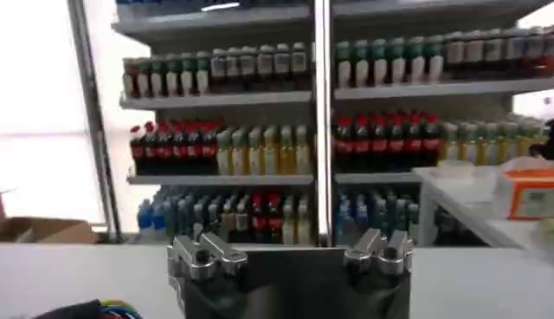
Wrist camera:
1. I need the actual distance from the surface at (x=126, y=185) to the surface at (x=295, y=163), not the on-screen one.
1.5 metres.
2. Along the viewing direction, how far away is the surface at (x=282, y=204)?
1.4 metres.
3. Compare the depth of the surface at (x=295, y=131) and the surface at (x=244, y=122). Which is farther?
The surface at (x=244, y=122).
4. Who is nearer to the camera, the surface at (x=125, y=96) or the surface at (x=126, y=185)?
The surface at (x=125, y=96).
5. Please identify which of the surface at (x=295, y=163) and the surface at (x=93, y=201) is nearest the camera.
The surface at (x=295, y=163).
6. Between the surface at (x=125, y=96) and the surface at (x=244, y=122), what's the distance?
0.6 metres.
